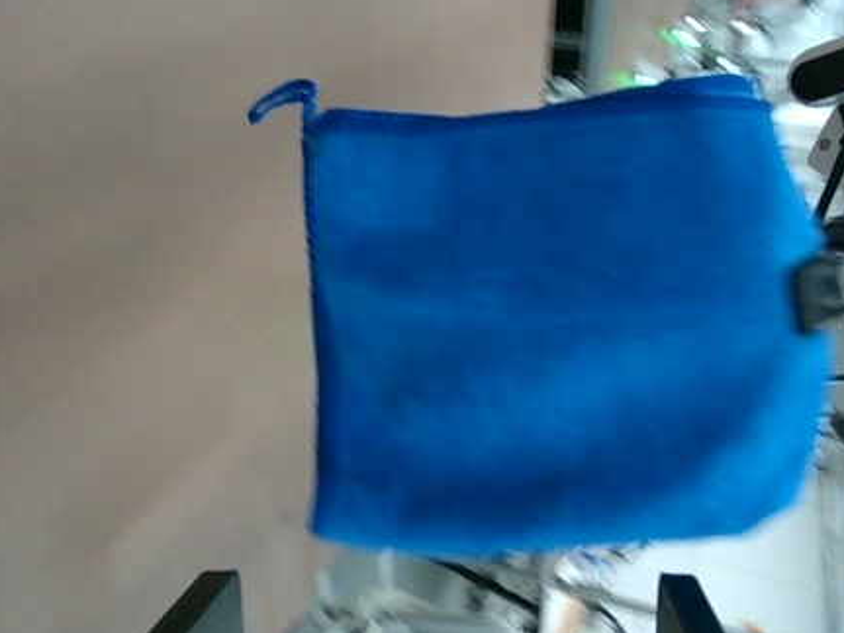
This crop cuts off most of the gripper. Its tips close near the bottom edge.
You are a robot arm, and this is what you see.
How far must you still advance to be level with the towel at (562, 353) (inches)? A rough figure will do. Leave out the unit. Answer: 3
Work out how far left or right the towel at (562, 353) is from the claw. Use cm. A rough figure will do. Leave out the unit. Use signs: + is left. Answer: -3
